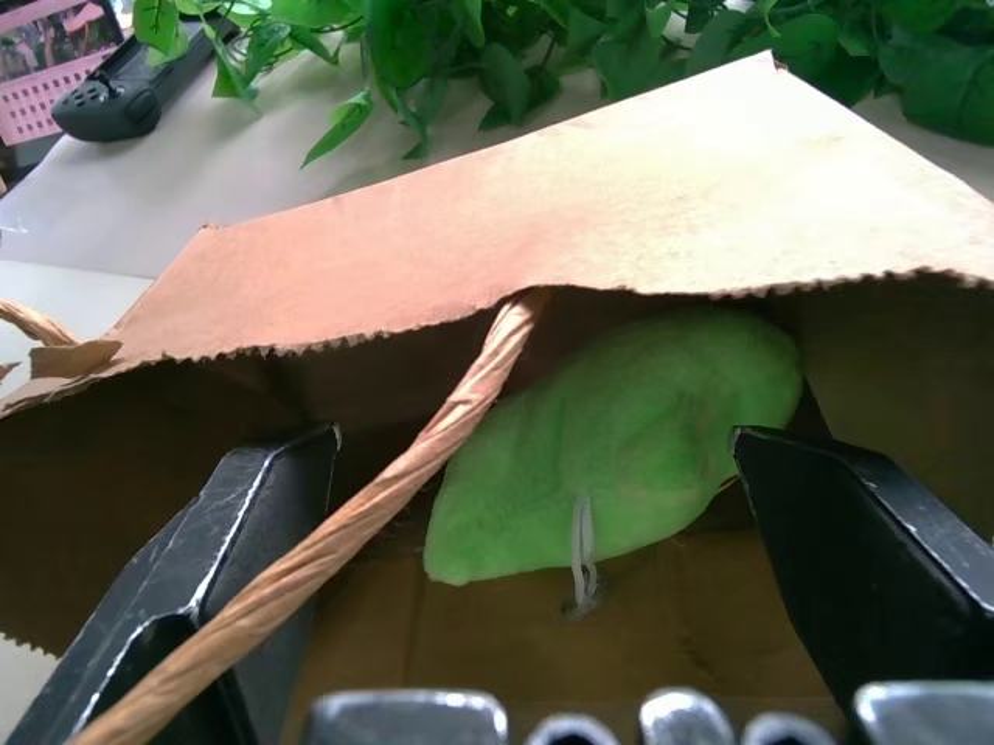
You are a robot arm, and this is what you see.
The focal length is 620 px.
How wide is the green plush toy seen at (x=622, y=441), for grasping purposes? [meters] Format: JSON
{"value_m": 0.045}
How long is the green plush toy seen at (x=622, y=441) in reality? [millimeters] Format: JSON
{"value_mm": 88}
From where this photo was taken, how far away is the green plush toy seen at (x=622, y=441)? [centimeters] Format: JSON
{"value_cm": 13.2}
